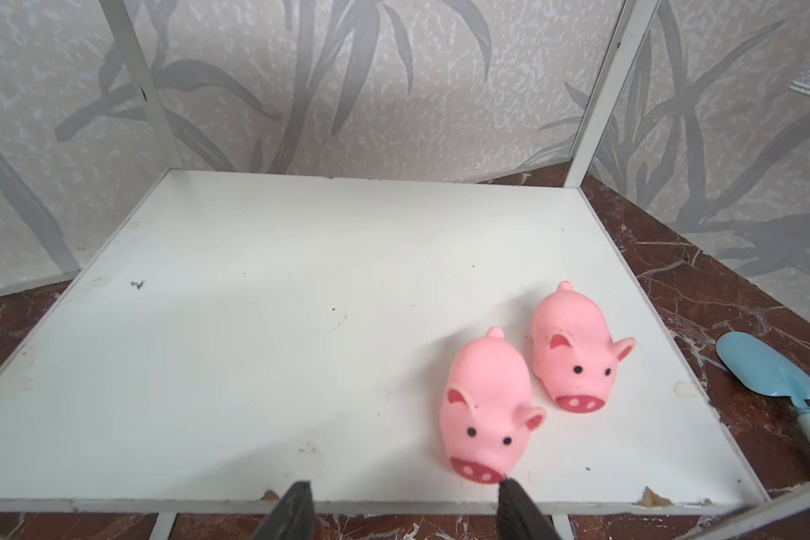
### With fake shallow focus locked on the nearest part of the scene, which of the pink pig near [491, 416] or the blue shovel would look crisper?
the pink pig

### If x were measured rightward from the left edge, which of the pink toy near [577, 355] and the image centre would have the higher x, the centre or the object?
the object

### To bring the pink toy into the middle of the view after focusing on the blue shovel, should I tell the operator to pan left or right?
left

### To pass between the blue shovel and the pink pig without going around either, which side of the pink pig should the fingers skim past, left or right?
right

